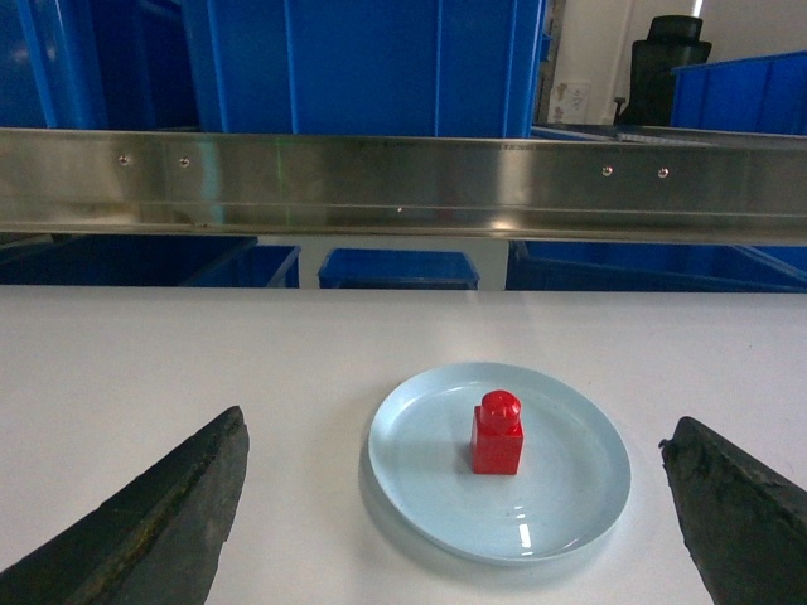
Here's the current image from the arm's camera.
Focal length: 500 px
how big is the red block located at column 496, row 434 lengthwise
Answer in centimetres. Around 6.1 centimetres
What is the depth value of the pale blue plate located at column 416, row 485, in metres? Around 0.342 metres
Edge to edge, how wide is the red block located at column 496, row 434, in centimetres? Around 3.3 centimetres
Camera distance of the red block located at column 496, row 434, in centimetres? Around 33.5 centimetres
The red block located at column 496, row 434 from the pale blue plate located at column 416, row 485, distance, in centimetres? Around 6.5 centimetres
